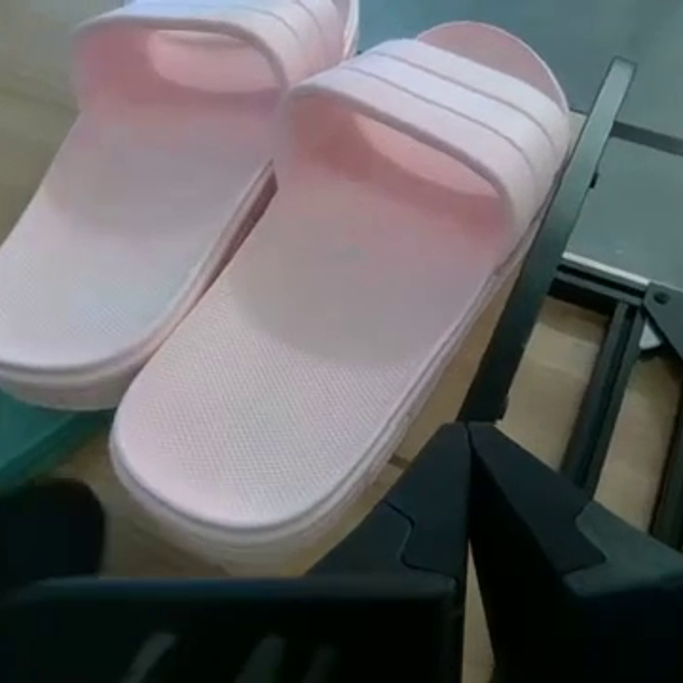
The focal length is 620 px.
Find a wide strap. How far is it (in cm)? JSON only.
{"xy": [460, 105], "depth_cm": 21.2}
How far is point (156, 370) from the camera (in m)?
0.189
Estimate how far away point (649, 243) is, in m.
1.456
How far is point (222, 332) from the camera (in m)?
0.199
